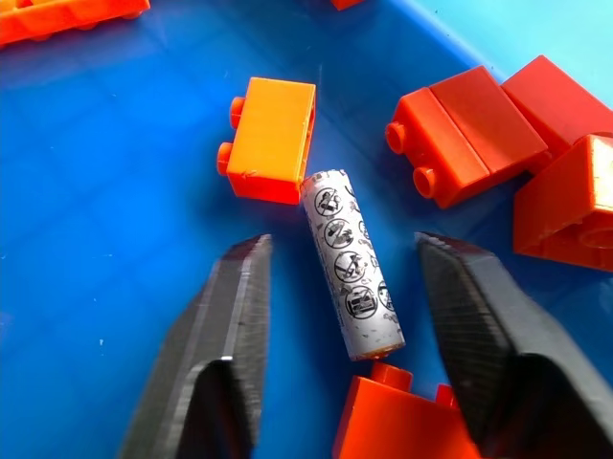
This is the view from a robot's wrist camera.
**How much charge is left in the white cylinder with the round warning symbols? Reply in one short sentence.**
I can't tell how much charge it has from a photo.

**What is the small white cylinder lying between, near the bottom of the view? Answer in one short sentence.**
It is lying between the two dark gripper fingers.

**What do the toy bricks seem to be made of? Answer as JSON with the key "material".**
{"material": "plastic"}

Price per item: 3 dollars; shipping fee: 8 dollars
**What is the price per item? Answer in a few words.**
3 dollars

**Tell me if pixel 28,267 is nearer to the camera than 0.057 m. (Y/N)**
N.

